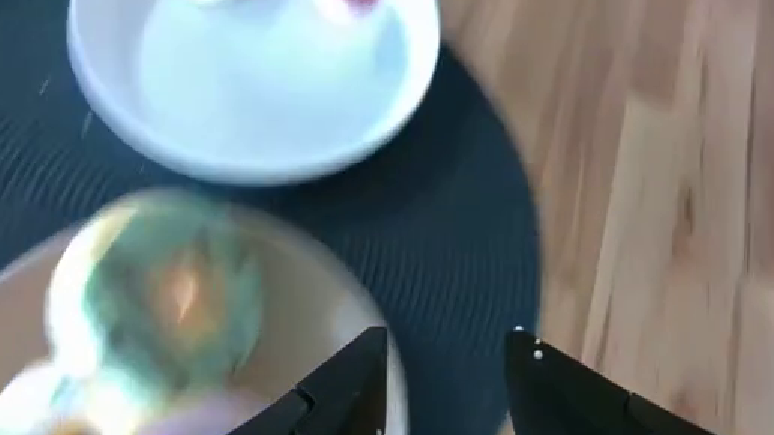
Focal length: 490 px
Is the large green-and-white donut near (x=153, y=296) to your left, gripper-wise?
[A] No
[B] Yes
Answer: [B]
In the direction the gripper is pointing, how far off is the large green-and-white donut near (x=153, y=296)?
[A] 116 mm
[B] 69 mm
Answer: [B]
